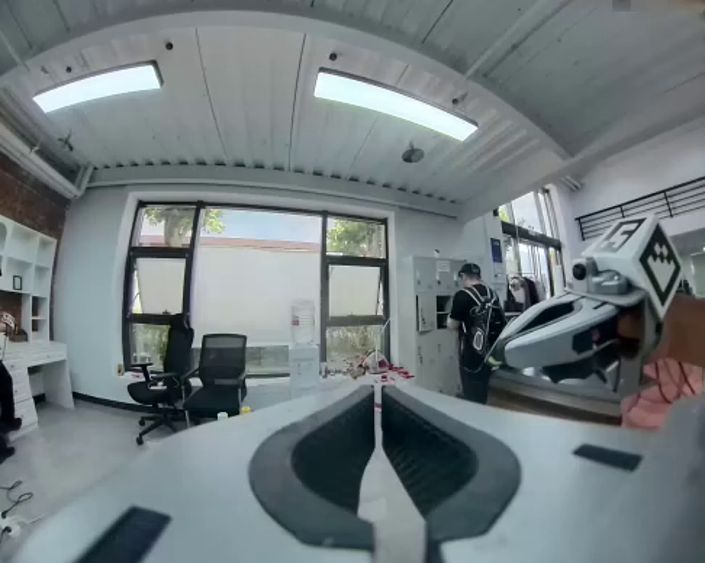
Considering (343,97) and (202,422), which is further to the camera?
(202,422)

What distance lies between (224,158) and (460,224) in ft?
11.694

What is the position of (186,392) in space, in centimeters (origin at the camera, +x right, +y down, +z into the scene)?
(-154.9, 102.1, 167.0)

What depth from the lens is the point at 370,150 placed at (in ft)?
7.082

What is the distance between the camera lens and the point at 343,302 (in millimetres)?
2986

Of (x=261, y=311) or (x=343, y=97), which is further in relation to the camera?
(x=261, y=311)

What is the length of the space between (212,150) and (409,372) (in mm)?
3387

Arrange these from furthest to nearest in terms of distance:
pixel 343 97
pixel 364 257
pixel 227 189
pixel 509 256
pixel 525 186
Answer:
pixel 509 256 → pixel 364 257 → pixel 227 189 → pixel 525 186 → pixel 343 97

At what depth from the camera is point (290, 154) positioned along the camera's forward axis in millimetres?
2241

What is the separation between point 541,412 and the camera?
156.7 cm

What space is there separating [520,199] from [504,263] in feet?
8.298

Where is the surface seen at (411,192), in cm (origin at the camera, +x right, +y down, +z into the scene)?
(85.6, -132.8, 301.8)

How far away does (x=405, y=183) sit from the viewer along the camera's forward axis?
279.3 cm

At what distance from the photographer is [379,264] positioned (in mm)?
3159

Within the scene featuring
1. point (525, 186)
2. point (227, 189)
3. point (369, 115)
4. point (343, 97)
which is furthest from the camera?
point (227, 189)

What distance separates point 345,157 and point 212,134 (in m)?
1.451

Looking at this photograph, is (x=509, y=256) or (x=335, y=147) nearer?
(x=335, y=147)

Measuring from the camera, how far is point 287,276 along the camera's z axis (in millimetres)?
2849

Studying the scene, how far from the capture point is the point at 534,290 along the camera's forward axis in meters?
3.296

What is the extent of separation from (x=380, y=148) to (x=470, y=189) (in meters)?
1.565

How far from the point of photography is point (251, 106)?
5.030 ft

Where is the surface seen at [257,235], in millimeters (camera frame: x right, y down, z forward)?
(-1283, -607, 2821)

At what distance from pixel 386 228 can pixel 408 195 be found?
1.953 feet
